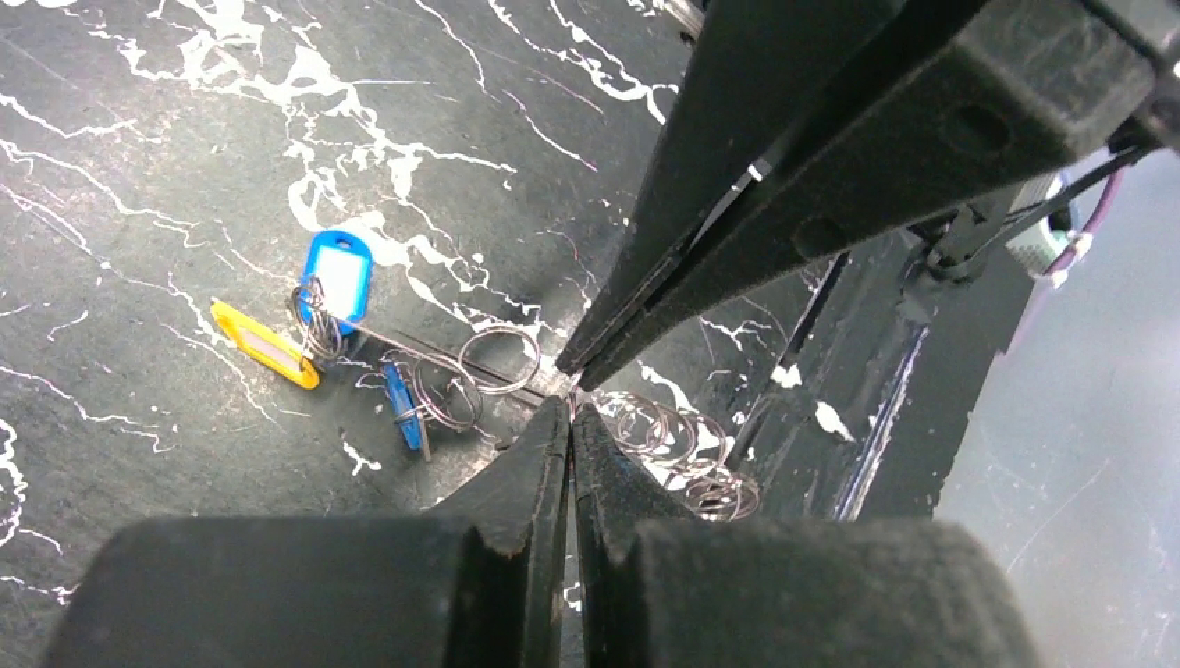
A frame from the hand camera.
the yellow tag @ 256,340 z distance from camera (mm):
213
object width the blue tag @ 337,256 (mm):
23
camera-to-blue tag @ 337,256 distance (mm):
221
distance from the yellow tag @ 256,340 to the blue tag @ 337,256 (mm):
41
